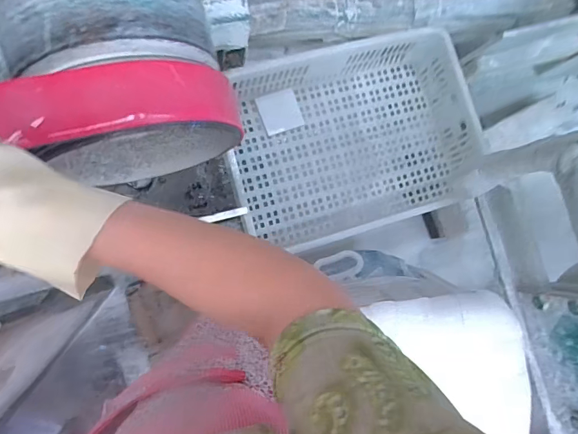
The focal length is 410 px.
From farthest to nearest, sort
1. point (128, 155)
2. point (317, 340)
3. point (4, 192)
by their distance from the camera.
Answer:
point (128, 155), point (4, 192), point (317, 340)

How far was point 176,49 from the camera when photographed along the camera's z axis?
0.470 metres

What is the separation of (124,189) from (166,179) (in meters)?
0.123

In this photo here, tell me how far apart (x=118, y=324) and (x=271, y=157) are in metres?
0.615

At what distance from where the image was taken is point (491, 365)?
596 mm

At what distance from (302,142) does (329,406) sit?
890mm

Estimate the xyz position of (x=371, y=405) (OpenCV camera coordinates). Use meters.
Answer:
(0.038, 0.087, 0.191)

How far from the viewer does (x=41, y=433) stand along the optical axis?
1067 millimetres

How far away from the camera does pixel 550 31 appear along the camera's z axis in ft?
3.060

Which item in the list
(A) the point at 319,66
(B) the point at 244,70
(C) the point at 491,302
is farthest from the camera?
(A) the point at 319,66

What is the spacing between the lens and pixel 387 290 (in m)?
0.658

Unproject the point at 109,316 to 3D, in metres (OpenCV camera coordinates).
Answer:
(-0.486, 0.268, 1.093)

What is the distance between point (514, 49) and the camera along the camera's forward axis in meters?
0.957

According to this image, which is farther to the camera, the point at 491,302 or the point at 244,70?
the point at 244,70

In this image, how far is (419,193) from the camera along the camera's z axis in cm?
107.1

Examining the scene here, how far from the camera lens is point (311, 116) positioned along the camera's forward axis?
41.35 inches

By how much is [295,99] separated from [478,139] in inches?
17.98

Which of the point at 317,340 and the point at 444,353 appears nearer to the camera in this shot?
the point at 317,340

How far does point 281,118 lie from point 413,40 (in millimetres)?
376

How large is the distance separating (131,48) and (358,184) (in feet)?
2.330

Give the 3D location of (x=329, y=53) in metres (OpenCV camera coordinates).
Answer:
(0.098, -0.399, 1.005)

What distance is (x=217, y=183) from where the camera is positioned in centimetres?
118.8
